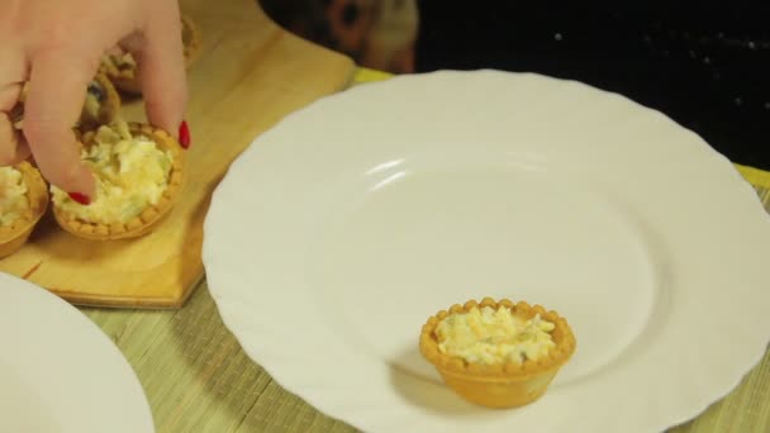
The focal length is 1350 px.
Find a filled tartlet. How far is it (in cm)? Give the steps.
Location: (498, 350)
Opposite edges: (419, 346), (571, 353)
Span in the image = sqrt((571 - 419)^2 + (353 - 346)^2) = 152 px
Actual span: about 6.0 cm
Depth = focal length * actual span / span in the image = 1350 * 6.0 / 152 = 53.3 cm
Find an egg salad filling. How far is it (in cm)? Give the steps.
Location: (120, 176)
Opposite edges: (77, 218), (155, 143)
Span in the image = sqrt((155 - 77)^2 + (218 - 143)^2) = 108 px
Actual span: about 5.1 cm
Depth = focal length * actual span / span in the image = 1350 * 5.1 / 108 = 63.7 cm
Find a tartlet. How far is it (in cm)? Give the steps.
Location: (499, 374)
Opposite edges: (428, 361), (570, 357)
Span in the image = sqrt((570 - 428)^2 + (361 - 357)^2) = 142 px
Actual span: about 5.5 cm
Depth = focal length * actual span / span in the image = 1350 * 5.5 / 142 = 52.3 cm
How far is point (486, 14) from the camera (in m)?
0.845
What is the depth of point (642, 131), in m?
0.664
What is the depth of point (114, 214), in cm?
63.0
